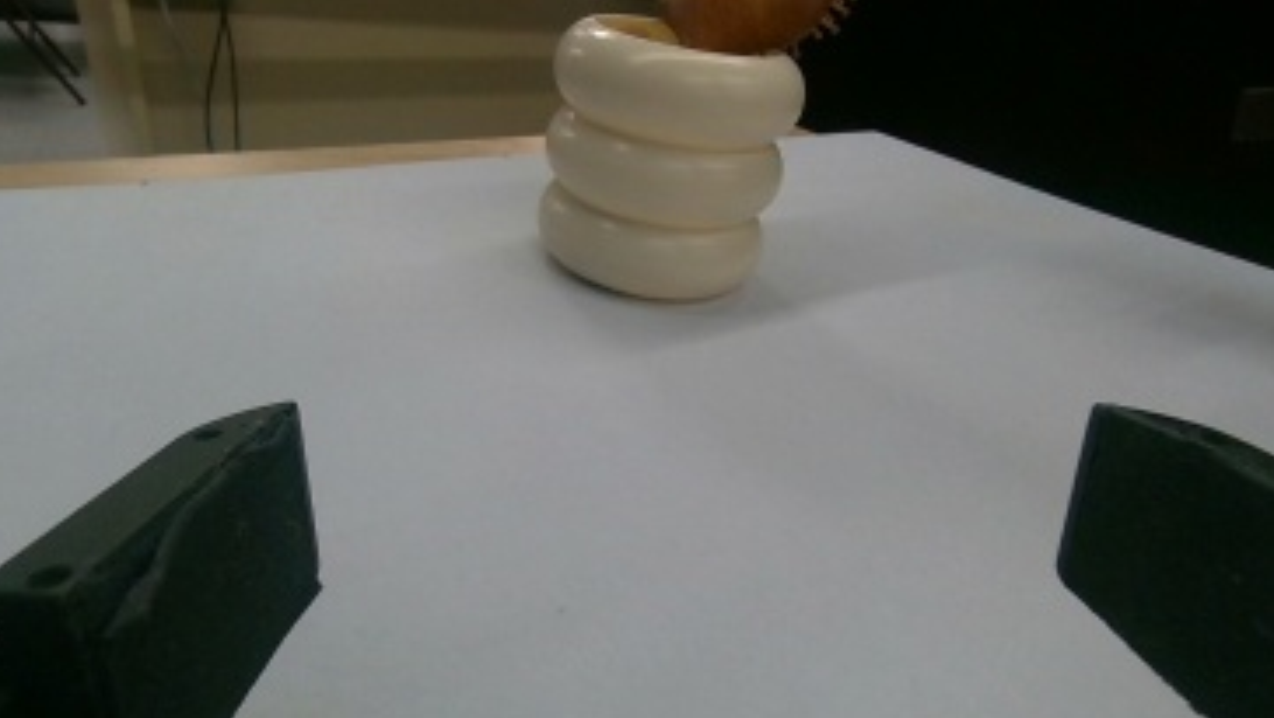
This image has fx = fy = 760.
Could you tell me the width of the cream holder at (670, 124)? Roughly is fine.
Approx. 0.10 meters.

